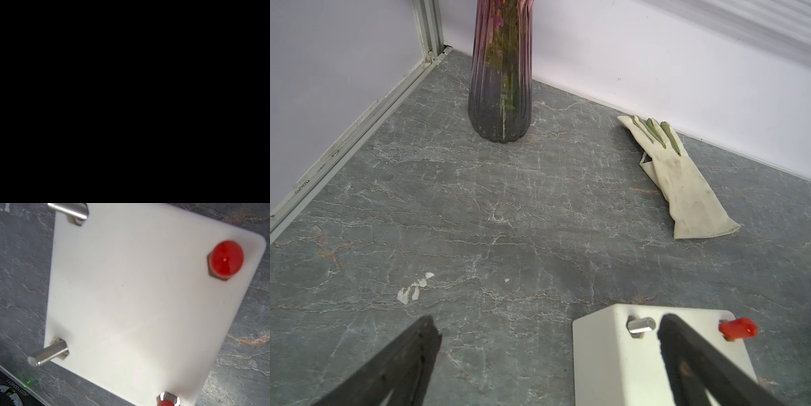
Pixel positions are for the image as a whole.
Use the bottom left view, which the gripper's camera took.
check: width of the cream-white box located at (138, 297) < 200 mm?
yes
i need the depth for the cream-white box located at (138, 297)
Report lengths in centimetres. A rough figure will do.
10 cm
